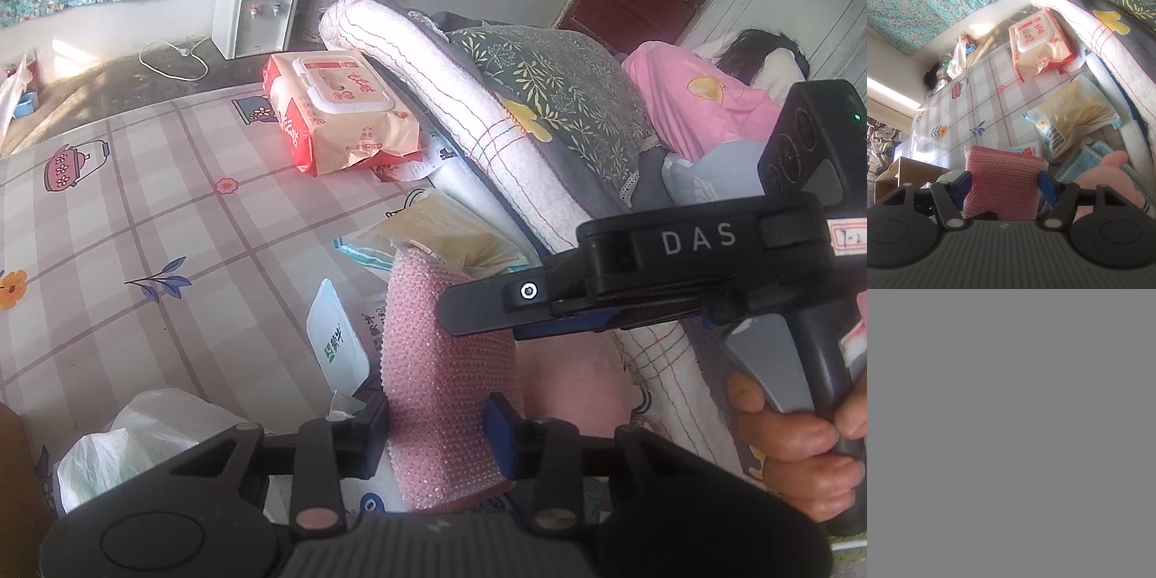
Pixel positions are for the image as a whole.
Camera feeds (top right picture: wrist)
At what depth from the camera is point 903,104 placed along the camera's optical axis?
4.719 ft

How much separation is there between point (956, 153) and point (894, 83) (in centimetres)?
146.1

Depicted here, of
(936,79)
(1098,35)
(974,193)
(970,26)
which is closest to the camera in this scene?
(974,193)

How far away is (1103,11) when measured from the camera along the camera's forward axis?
0.147 meters

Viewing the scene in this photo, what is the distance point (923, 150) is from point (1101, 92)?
522 millimetres

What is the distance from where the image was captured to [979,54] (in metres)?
1.339

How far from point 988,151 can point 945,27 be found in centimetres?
176.9

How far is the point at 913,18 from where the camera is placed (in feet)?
3.468

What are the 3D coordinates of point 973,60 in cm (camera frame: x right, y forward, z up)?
(-35.0, 135.6, 77.2)

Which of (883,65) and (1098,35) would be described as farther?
(883,65)

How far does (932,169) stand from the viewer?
0.389 meters

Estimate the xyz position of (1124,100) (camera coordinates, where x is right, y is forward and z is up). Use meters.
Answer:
(0.149, 0.174, 0.055)

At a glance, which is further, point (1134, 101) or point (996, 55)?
point (996, 55)

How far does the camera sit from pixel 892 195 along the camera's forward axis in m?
0.067

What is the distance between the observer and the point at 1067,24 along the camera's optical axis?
0.242m

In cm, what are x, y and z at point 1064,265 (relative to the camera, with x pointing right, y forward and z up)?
(1.6, 3.8, -3.6)

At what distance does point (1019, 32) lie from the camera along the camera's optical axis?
29.1cm

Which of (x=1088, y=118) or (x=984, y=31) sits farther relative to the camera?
(x=984, y=31)

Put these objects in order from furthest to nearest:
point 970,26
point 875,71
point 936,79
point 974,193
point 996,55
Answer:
point 936,79
point 970,26
point 875,71
point 996,55
point 974,193

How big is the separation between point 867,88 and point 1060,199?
1826mm

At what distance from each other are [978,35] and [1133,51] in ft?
5.919

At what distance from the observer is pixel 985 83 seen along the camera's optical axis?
1.293 ft

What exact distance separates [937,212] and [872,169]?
8.853 feet
